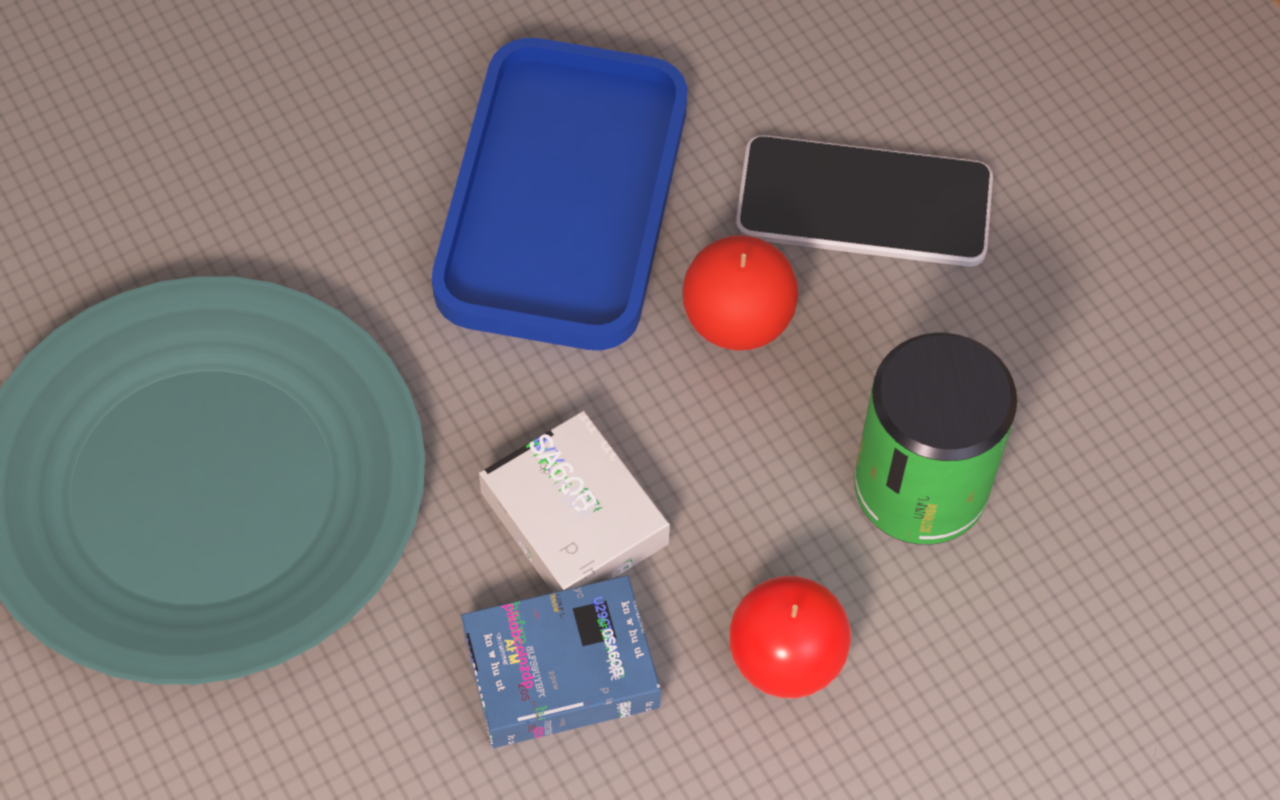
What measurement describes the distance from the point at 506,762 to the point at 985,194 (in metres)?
0.438

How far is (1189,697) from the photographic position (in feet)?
4.121

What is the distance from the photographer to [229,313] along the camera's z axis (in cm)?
134.2

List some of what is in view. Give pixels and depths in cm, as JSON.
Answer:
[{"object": "plate", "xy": [202, 480], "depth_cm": 130.4}, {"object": "box", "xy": [561, 661], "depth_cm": 123.2}]

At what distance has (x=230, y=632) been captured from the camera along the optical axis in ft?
4.117

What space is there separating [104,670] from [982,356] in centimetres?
48.0

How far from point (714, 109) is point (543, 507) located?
29.4 cm

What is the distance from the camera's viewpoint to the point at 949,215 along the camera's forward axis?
1.385m

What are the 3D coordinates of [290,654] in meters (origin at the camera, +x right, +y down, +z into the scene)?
(-0.181, 0.132, 1.240)

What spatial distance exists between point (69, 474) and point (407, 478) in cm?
18.6

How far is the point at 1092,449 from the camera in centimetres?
132.4

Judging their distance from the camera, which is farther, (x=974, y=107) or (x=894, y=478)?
(x=974, y=107)

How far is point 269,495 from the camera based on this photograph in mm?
1301

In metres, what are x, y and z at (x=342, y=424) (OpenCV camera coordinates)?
(-0.164, 0.014, 1.317)

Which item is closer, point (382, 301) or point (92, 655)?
point (92, 655)

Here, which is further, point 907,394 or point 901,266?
point 901,266

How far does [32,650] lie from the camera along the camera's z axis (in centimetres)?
126.1

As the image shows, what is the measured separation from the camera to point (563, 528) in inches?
49.92
